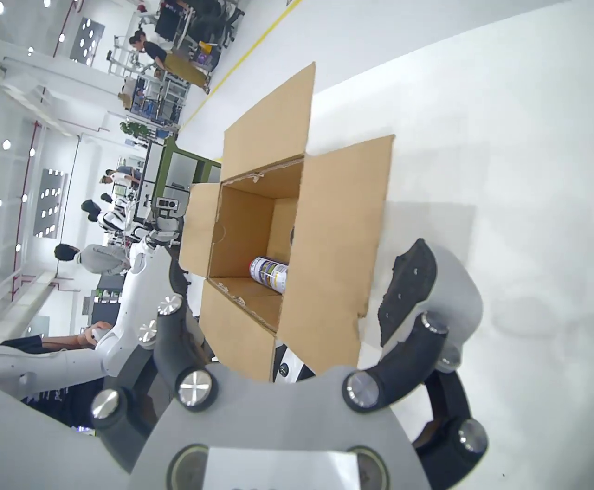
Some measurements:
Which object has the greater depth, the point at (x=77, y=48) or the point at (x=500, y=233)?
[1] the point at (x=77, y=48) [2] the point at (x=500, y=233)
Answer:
1
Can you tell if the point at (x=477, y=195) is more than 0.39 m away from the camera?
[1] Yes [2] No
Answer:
2
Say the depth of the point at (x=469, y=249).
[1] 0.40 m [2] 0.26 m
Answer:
2
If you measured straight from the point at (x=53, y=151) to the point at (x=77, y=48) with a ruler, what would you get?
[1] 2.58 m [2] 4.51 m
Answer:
1
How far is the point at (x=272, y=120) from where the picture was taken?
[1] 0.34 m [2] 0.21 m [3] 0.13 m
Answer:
1
